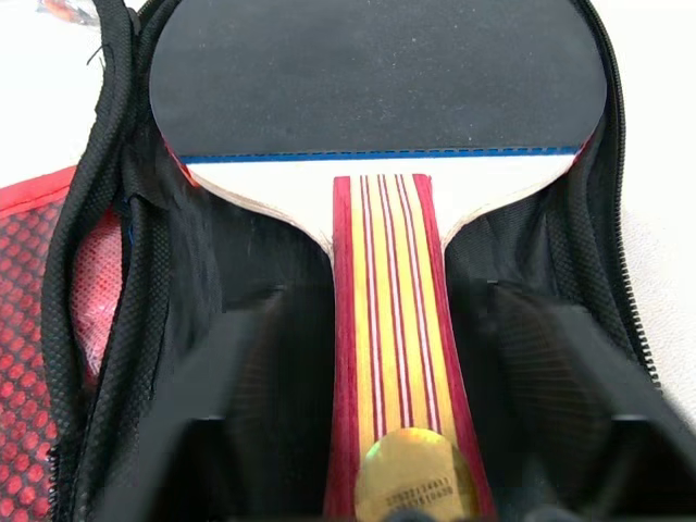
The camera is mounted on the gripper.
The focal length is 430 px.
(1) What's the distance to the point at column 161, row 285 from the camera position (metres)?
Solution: Around 0.114 metres.
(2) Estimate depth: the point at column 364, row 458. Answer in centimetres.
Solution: Around 7.4 centimetres.
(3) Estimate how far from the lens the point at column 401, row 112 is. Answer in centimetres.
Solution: Around 12.4 centimetres.
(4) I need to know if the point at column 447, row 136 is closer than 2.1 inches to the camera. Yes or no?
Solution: No.
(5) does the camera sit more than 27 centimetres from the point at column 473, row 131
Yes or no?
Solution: No.
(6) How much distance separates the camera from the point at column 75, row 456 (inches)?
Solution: Around 3.6 inches.
